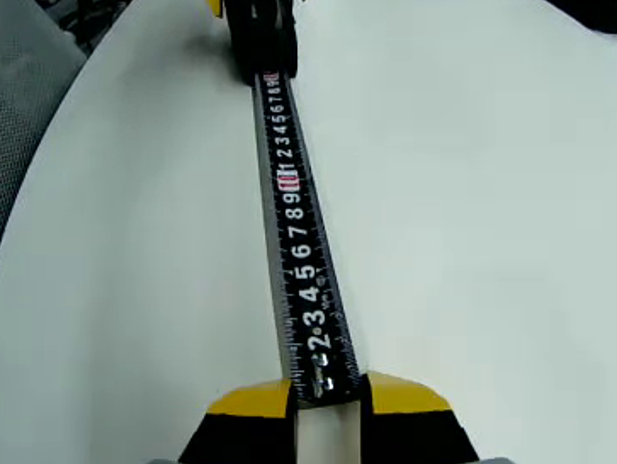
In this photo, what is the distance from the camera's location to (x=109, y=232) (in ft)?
0.576

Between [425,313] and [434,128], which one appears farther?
[434,128]

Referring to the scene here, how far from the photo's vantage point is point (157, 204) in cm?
18.3

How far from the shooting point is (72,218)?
184 millimetres

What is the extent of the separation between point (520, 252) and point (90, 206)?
0.235m

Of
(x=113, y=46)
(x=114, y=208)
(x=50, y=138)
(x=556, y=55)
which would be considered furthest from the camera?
(x=113, y=46)

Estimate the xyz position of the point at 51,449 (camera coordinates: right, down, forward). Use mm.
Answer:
(-118, 102, 112)

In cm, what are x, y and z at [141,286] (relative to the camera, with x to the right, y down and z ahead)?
(-7.9, 2.6, 15.7)

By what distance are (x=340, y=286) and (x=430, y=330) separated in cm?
4.2

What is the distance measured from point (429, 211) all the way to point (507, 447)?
115 millimetres

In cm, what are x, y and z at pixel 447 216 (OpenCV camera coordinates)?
(6.8, -0.7, 16.6)

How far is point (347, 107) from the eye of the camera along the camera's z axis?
8.47 inches

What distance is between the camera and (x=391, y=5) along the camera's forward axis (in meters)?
0.305

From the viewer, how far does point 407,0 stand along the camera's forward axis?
12.41 inches

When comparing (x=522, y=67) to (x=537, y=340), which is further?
(x=522, y=67)

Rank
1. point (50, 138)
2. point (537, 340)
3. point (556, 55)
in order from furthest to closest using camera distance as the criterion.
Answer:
point (556, 55) > point (50, 138) > point (537, 340)

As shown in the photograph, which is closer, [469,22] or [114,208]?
[114,208]

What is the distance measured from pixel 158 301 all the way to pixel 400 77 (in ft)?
0.682

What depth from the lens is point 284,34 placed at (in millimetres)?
205

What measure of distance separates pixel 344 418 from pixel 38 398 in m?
0.145

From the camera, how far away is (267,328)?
143 mm

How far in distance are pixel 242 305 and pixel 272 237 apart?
0.033 m

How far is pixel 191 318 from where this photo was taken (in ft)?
0.483
